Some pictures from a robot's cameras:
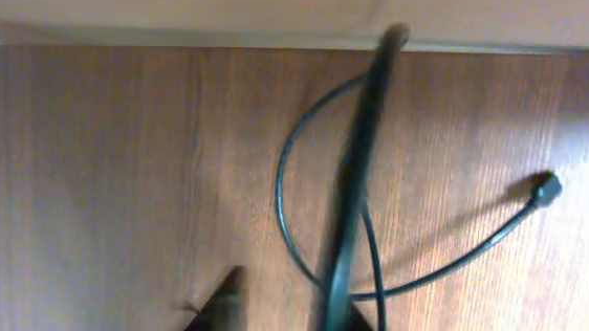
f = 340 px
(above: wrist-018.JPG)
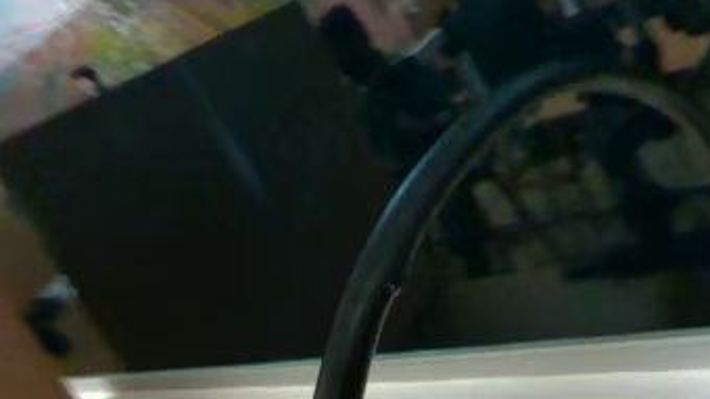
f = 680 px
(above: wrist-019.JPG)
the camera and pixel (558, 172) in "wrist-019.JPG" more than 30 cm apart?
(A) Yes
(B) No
(A) Yes
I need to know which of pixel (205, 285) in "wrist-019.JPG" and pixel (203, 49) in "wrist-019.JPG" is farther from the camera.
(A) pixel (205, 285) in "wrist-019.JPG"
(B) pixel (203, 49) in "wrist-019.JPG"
(A) pixel (205, 285) in "wrist-019.JPG"
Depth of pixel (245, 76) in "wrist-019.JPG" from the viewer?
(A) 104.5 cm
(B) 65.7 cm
(B) 65.7 cm
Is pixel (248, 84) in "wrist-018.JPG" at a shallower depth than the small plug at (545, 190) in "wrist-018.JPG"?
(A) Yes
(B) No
(B) No
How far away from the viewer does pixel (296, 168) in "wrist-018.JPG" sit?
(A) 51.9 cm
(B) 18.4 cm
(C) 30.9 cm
(C) 30.9 cm
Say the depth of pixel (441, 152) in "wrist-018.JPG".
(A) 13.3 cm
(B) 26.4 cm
(B) 26.4 cm
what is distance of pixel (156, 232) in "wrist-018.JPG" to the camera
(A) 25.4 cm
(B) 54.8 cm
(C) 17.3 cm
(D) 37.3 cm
(D) 37.3 cm
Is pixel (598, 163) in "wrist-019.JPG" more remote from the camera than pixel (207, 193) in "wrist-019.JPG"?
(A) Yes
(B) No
(B) No
